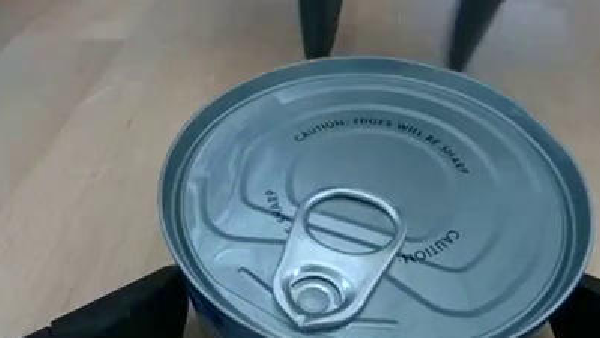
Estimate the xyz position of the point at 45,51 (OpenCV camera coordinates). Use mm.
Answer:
(-106, -48, 208)

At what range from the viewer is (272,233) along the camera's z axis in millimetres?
90

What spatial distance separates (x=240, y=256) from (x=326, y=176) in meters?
0.02

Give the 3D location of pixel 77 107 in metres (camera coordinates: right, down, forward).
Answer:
(-0.080, -0.022, 0.179)

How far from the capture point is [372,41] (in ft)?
0.73

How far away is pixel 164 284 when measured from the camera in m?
0.09

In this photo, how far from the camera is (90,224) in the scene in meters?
0.14

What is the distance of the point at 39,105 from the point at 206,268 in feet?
0.42

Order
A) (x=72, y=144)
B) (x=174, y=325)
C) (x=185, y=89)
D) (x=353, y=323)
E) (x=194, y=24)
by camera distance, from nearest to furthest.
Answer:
(x=353, y=323) → (x=174, y=325) → (x=72, y=144) → (x=185, y=89) → (x=194, y=24)

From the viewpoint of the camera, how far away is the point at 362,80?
12.0cm

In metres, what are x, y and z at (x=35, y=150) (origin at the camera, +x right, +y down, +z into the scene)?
(-0.086, -0.006, 0.160)

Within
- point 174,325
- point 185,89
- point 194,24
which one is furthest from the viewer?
point 194,24

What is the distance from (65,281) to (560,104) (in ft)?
0.60

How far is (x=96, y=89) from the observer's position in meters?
0.19

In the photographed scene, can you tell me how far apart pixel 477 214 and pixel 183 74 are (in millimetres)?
141

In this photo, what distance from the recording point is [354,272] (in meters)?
0.08

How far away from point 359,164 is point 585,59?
173 millimetres

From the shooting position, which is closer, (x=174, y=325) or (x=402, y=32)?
(x=174, y=325)

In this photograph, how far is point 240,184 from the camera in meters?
0.10

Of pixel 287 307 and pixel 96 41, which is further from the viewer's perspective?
pixel 96 41

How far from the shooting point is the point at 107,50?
0.21 meters

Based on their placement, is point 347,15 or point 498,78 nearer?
point 498,78
